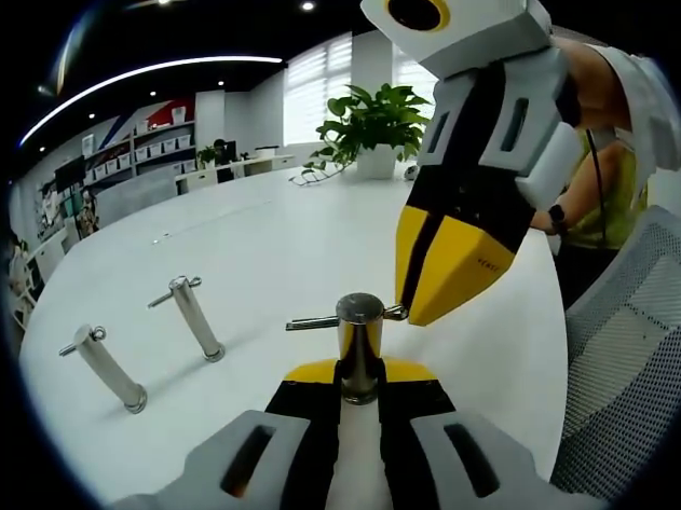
Operator: What's the depth to point (x=274, y=93)?
Robot: Approximately 355.7cm.
Operator: Quick one: depth of point (x=528, y=248)?
Robot: Approximately 27.2cm.
Operator: camera to point (x=493, y=377) distance pls
Robot: I'd say 10.6cm.
